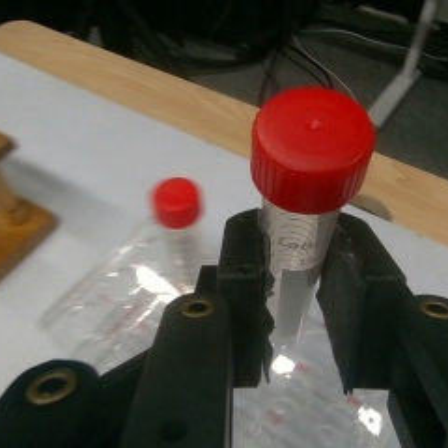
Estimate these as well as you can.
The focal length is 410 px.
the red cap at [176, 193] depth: 16.5 cm.
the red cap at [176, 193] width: 1.9 cm.
